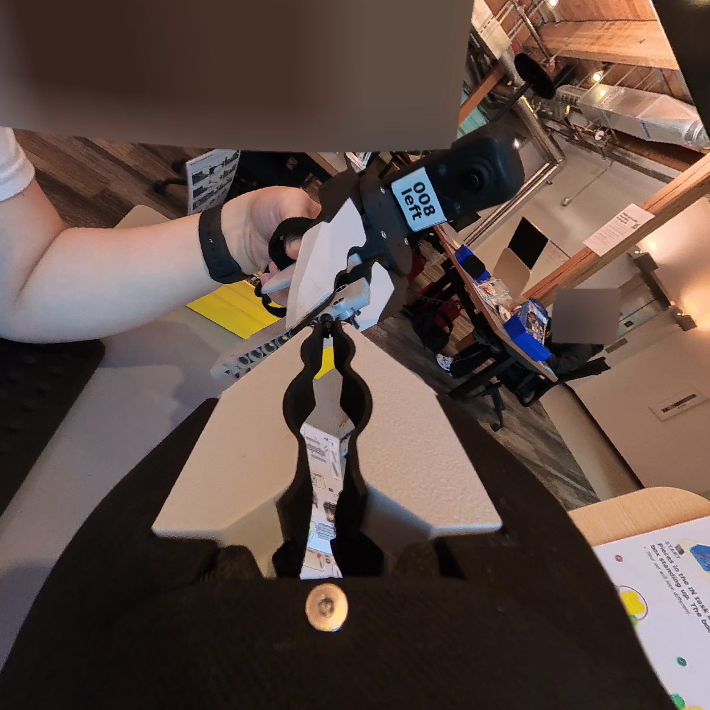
Which one is farther, camera-wise: the surface at (452, 478) or the surface at (650, 136)? Use a full sentence.
Measured from the camera, the farther of the surface at (452, 478) and the surface at (650, 136) is the surface at (650, 136).
distance from camera to the surface at (561, 472)? Use a full sentence.
The z-distance from the camera to the surface at (561, 472) is 3.83 m.
I'd like the distance from the camera to the surface at (259, 186). Use a full sentence.
From the lens, the surface at (259, 186) is about 2.07 m away.
Which has the larger distance to the camera, the surface at (406, 249) or the surface at (348, 490)? Use a full sentence.
Between the surface at (406, 249) and the surface at (348, 490), the greater distance from the camera belongs to the surface at (348, 490).
